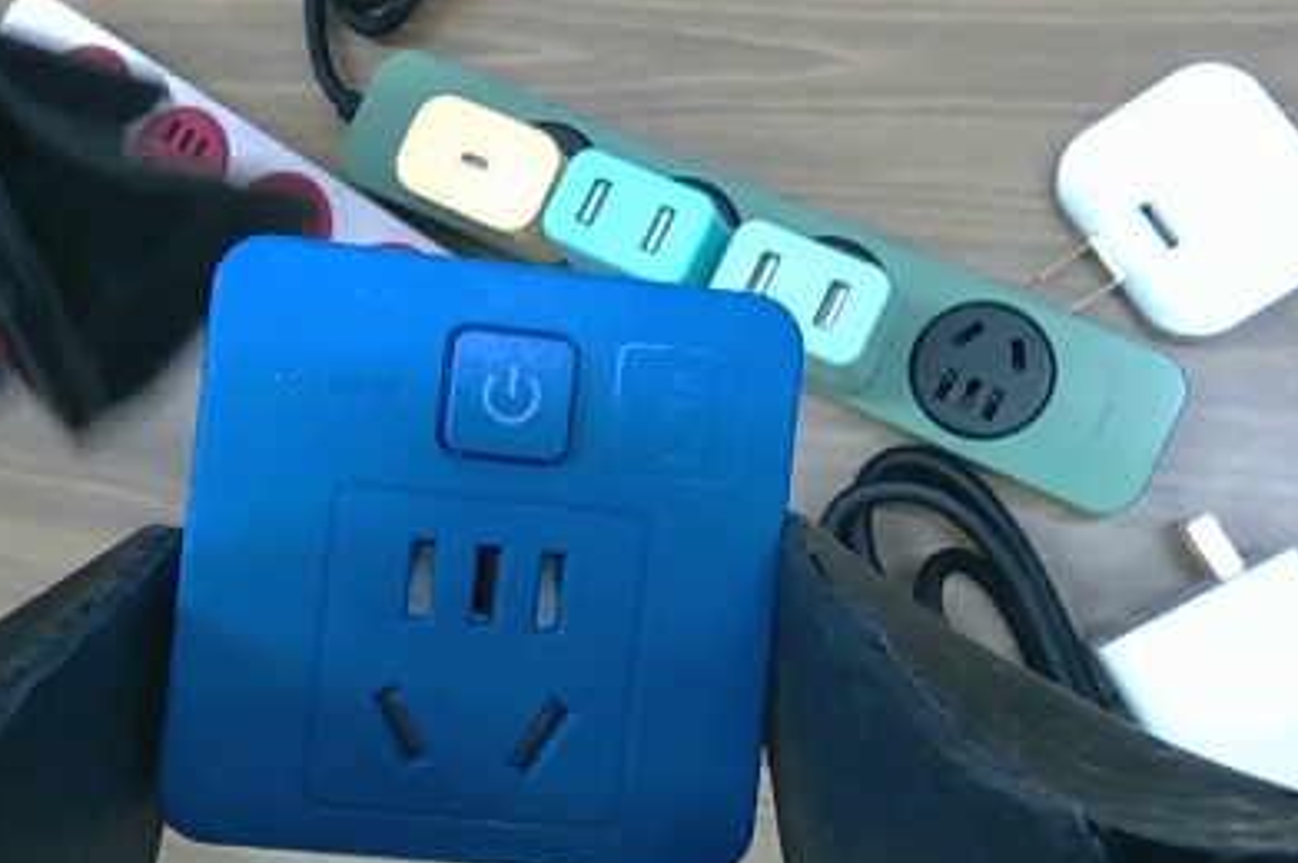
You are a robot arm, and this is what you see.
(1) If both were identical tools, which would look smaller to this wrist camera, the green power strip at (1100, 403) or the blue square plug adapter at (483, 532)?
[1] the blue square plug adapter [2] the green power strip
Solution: 2
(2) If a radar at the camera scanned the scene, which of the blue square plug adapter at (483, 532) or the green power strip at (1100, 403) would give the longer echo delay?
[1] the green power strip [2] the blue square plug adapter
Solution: 1
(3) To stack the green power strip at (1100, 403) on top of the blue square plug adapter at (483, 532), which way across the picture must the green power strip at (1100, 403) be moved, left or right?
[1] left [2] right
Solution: 1
